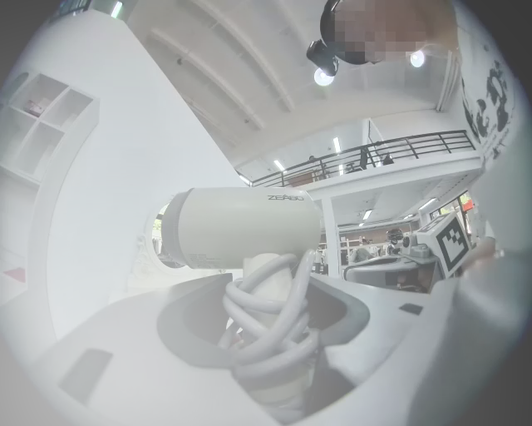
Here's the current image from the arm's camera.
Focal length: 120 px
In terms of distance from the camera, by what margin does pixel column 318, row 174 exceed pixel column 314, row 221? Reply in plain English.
Just about 10.4 ft.

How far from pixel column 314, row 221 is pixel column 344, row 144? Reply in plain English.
I'd say 18.6 ft.

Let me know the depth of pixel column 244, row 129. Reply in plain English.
15.5 ft, roughly.

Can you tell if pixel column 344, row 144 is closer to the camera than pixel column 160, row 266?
no

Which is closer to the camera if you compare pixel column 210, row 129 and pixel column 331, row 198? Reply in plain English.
pixel column 331, row 198

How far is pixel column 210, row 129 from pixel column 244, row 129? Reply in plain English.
Close to 4.5 ft.

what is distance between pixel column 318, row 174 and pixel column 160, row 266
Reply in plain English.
roughly 12.2 ft

